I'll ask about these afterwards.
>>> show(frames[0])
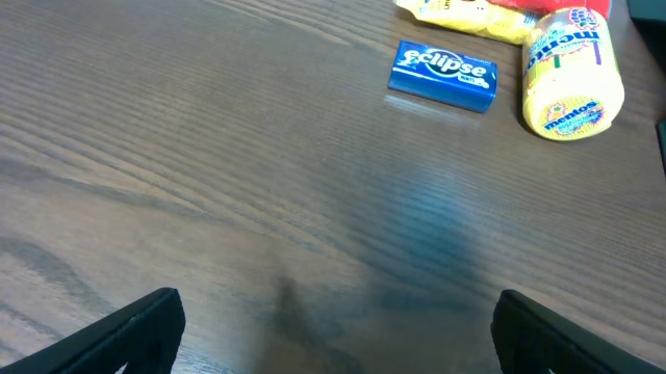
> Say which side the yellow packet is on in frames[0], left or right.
Right
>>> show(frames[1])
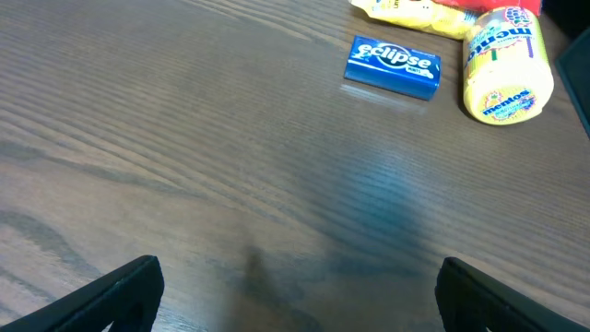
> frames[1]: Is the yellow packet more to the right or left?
Right
